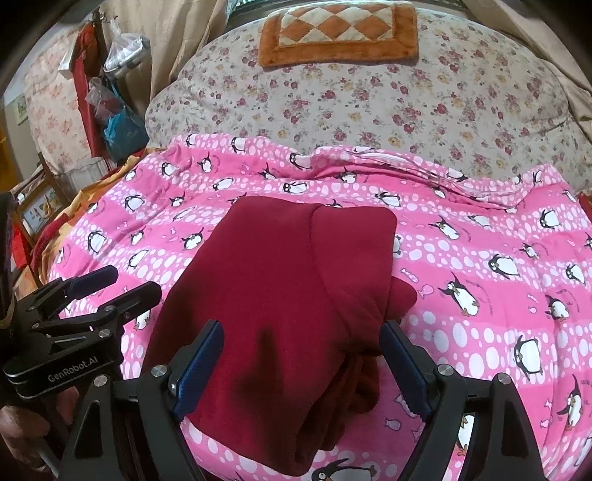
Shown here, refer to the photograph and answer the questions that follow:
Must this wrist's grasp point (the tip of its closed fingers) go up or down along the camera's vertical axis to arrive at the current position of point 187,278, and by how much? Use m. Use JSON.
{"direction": "up", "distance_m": 0.022}

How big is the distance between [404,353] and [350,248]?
11.0cm

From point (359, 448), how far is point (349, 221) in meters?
0.197

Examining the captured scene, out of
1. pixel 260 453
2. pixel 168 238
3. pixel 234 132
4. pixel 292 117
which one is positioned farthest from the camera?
pixel 234 132

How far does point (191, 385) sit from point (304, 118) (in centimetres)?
53.3

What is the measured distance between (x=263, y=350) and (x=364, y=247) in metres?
0.112

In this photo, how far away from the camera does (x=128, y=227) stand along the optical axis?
40.2cm

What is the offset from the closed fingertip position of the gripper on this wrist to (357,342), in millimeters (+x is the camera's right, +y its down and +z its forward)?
(35, 12, 0)

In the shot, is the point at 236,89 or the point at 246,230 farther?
the point at 236,89

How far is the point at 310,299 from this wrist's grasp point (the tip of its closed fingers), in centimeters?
2.9

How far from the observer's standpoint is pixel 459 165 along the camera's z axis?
13.91 inches

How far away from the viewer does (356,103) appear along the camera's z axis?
401 millimetres

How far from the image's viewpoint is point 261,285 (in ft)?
0.572

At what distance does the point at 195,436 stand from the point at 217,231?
20.8 centimetres

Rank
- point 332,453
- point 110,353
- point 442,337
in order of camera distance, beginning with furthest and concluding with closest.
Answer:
point 442,337 → point 332,453 → point 110,353

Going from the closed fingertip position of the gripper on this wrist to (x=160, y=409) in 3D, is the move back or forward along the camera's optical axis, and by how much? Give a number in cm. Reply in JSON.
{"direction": "back", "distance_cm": 7.9}

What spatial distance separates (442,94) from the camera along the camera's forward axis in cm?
31.9

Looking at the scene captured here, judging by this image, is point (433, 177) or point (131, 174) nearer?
point (433, 177)

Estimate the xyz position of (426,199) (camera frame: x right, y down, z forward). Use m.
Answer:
(0.238, -0.116, 0.364)

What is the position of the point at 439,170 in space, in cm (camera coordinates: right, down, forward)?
(26.7, -17.4, 34.7)

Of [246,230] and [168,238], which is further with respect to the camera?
[168,238]

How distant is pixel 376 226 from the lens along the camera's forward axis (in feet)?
0.651

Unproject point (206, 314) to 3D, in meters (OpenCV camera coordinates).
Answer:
(-0.074, 0.042, 0.170)

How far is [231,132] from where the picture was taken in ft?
1.732

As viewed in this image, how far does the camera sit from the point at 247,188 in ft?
1.581

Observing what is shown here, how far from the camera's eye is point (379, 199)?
378 millimetres

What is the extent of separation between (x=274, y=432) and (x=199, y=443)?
0.101 m
